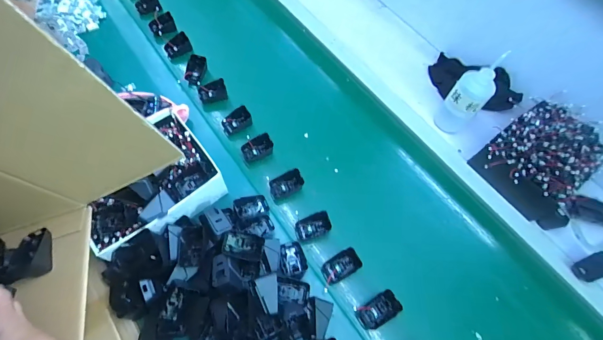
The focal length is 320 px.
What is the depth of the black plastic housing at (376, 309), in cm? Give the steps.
Edges: (360, 323), (397, 299)
Real size ≈ 7.7 cm
Size in pixels = √((397 − 360)² + (323 − 299)²) = 44 px
Distance = focal length × real size ÷ size in pixels = 320 × 7.7 ÷ 44 = 56.0 cm
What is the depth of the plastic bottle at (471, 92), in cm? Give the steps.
Edges: (510, 50), (439, 129)
Real size ≈ 25.0 cm
Size in pixels = √((510 − 439)² + (129 − 50)²) = 106 px
Distance = focal length × real size ÷ size in pixels = 320 × 25.0 ÷ 106 = 75.5 cm
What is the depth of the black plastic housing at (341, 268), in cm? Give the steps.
Edges: (323, 277), (358, 255)
Real size ≈ 7.5 cm
Size in pixels = √((358 − 323)² + (277 − 255)²) = 41 px
Distance = focal length × real size ÷ size in pixels = 320 × 7.5 ÷ 41 = 58.5 cm
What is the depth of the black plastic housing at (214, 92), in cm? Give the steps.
Edges: (198, 95), (226, 88)
Real size ≈ 7.0 cm
Size in pixels = √((226 − 198)² + (95 − 88)²) = 29 px
Distance = focal length × real size ÷ size in pixels = 320 × 7.0 ÷ 29 = 77.2 cm
